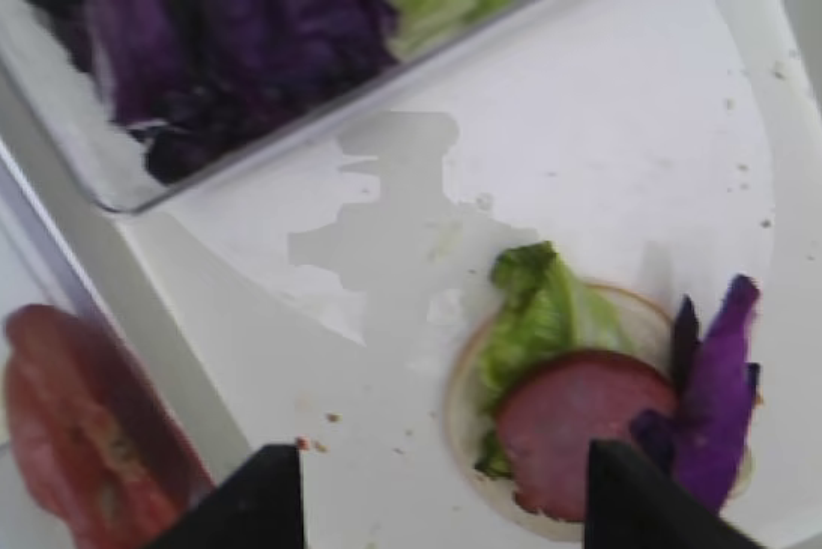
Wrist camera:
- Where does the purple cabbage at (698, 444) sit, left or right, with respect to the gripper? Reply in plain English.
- In this image, the purple cabbage at (698, 444) sits on the gripper's right.
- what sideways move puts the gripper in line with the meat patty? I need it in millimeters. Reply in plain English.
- Taken left-right from the claw, the meat patty is located 45mm right.
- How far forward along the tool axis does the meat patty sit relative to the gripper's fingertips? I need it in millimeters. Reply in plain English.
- Along the tool axis, the meat patty sits beyond the tool tip by 105mm.
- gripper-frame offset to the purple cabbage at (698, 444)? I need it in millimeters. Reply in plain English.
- Measured from the fingertips in the gripper frame, the purple cabbage at (698, 444) lies 79mm right, 46mm down and 94mm forward.
